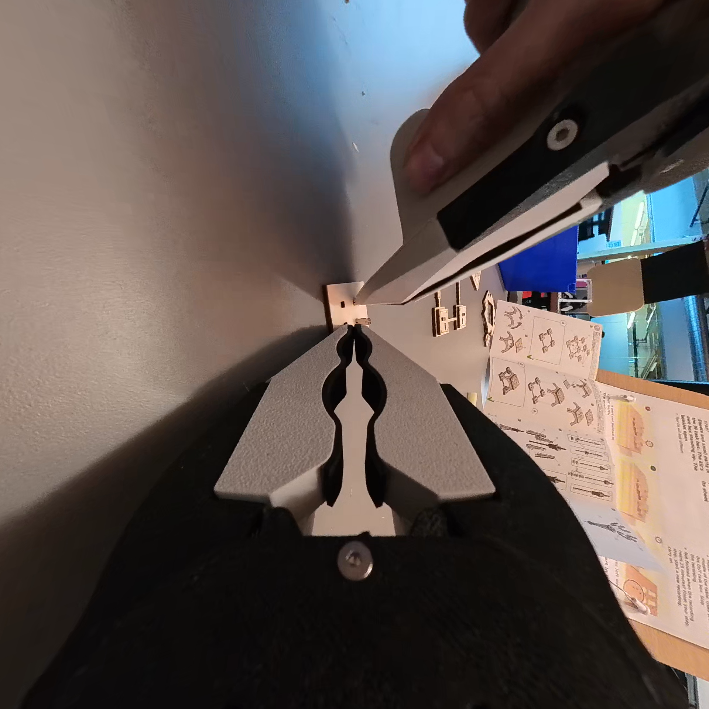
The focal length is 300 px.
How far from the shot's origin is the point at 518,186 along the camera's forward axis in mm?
76

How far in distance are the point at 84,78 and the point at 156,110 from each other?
0.016 metres

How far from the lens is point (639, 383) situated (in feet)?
1.480

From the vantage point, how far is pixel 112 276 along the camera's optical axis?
0.255ft

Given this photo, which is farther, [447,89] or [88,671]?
[447,89]

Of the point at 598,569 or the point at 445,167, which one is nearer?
the point at 598,569

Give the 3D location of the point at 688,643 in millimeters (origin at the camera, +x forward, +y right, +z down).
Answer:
(321, 360, 311)

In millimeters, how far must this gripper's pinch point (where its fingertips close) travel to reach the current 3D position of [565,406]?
401

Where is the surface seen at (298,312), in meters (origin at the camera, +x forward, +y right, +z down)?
(0.131, -0.025, -0.018)

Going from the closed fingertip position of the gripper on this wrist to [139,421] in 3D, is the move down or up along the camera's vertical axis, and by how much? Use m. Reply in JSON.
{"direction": "down", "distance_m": 0.033}

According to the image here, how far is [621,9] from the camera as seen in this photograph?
0.204 ft

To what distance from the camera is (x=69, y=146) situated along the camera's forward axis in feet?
0.231

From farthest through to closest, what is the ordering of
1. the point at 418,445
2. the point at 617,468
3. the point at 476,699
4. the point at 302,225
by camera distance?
the point at 617,468 > the point at 302,225 > the point at 418,445 > the point at 476,699

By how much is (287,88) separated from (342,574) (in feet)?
0.546

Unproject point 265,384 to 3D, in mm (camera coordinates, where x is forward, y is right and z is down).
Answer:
(94, -28, 9)

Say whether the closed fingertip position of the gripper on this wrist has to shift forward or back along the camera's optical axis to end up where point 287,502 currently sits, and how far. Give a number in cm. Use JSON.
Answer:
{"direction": "back", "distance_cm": 8.7}

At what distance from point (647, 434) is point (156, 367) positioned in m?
0.584

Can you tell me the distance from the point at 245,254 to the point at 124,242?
37 mm

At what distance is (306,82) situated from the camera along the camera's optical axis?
0.132 metres

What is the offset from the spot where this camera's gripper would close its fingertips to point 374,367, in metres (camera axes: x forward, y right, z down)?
(-0.051, 0.007, 0.019)

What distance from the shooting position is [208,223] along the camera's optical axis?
9.8 cm

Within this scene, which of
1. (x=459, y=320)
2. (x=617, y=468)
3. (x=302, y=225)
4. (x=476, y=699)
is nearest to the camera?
(x=476, y=699)

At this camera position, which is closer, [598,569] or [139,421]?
[598,569]

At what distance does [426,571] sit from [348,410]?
0.376 feet

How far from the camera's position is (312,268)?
0.450 feet

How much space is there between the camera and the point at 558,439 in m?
0.398

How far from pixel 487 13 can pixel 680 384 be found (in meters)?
0.913
